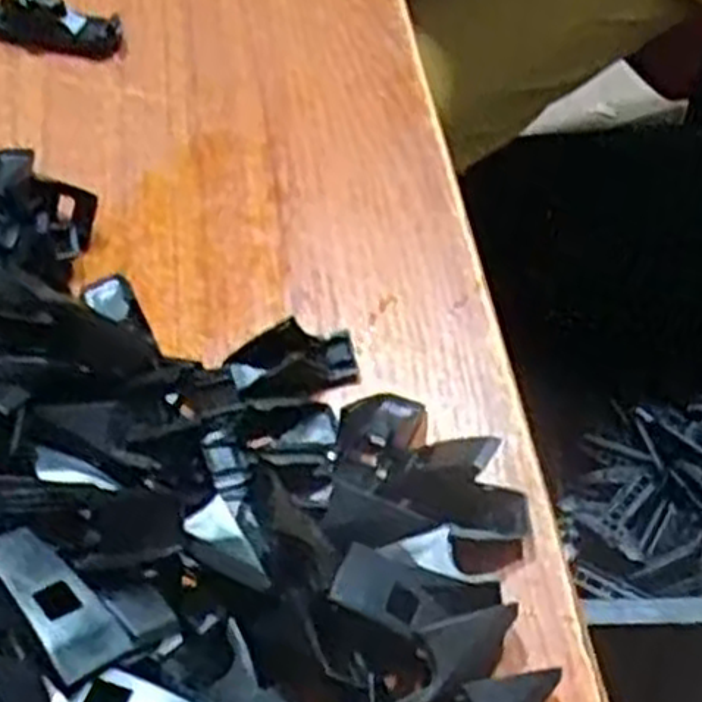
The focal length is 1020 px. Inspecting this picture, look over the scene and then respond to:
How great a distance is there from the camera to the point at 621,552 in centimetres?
77.4

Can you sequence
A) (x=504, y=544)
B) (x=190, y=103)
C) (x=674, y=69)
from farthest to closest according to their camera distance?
(x=674, y=69) → (x=190, y=103) → (x=504, y=544)

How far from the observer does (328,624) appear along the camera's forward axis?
0.807 feet

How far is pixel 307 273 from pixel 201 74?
0.124m

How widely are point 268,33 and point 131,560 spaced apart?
269 millimetres

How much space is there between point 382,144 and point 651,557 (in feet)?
1.648

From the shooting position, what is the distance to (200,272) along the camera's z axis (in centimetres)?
36.3

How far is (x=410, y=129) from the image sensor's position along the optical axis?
0.389 m

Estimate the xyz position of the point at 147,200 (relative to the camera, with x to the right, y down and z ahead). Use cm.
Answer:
(-7.5, -5.5, 38.8)

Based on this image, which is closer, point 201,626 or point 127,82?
point 201,626

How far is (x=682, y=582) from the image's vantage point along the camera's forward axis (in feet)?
2.472

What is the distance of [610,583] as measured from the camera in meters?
0.759

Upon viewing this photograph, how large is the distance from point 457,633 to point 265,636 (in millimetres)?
48

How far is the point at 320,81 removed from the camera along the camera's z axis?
417mm

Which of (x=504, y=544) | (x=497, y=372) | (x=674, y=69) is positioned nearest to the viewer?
(x=504, y=544)

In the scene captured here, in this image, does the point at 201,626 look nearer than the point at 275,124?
Yes

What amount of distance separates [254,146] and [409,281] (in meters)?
0.095

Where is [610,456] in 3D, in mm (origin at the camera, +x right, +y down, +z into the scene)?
(222, 90, 852)

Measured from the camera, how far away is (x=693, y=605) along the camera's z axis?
544mm

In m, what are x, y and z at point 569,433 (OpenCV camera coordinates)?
(0.190, 0.072, 0.868)

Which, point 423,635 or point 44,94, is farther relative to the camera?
point 44,94

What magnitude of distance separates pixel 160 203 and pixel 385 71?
0.344 feet

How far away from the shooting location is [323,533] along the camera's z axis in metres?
0.265
